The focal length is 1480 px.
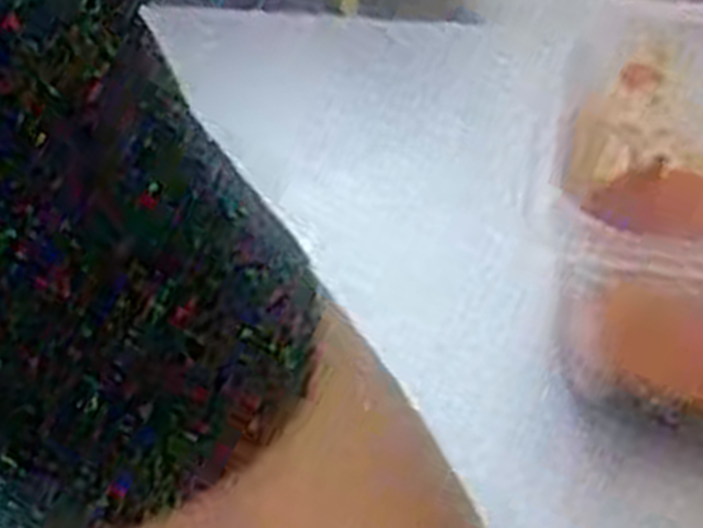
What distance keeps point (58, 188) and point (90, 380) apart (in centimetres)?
5.0

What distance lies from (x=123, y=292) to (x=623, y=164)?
0.43 meters

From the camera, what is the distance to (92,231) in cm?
31.0

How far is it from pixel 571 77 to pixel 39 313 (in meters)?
0.41

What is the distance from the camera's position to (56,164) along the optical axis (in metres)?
0.30

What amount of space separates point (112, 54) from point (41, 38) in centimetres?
1.4

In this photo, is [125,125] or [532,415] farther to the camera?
[532,415]

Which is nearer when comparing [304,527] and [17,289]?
[17,289]

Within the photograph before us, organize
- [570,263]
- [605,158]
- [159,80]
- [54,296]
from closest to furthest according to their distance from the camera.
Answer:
[159,80], [54,296], [570,263], [605,158]

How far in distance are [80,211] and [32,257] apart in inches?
0.74

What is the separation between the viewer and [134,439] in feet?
1.11

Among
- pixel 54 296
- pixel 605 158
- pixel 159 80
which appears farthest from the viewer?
pixel 605 158

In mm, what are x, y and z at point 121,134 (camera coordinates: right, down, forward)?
(-46, -26, 295)

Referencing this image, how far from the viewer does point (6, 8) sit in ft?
0.93

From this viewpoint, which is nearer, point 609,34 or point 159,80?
point 159,80

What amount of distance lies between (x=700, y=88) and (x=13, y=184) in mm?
414

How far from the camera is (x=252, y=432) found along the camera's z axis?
0.33m

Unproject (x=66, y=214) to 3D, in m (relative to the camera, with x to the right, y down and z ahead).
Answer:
(-0.060, -0.010, 0.308)

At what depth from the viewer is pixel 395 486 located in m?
0.37

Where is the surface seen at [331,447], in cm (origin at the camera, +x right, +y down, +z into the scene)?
(-0.5, 4.5, 36.1)

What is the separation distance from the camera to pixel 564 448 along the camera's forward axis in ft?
2.17

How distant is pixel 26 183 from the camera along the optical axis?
0.31 m

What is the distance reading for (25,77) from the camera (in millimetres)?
292
